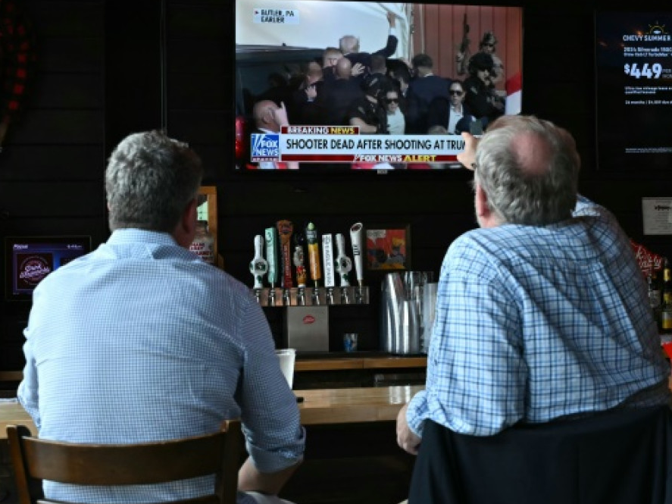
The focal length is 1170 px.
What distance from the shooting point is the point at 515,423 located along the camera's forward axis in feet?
6.52

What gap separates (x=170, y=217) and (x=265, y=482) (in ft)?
1.80

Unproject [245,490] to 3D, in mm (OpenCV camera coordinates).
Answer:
(-179, 472, 2331)

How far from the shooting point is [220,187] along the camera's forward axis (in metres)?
5.27

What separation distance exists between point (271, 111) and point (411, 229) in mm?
863

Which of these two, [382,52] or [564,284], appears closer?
[564,284]

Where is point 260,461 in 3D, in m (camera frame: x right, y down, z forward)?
(-0.14, 0.40, 2.26)

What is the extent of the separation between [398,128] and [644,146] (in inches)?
47.9

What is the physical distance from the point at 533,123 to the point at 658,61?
11.8ft

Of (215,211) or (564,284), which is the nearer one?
(564,284)

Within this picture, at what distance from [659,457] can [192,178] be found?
100cm

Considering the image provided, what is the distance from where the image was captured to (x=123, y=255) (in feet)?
7.09

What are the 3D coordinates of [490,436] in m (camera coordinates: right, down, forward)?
(0.26, 0.31, 1.94)

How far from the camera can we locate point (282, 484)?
2.33m

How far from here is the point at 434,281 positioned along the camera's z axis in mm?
5368

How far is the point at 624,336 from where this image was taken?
6.82 feet

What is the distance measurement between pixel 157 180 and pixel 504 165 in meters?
0.66

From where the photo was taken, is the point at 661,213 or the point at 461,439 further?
the point at 661,213

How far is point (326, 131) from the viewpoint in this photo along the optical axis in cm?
523

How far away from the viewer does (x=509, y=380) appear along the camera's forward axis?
1980 mm

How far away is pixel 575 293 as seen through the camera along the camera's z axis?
206 cm
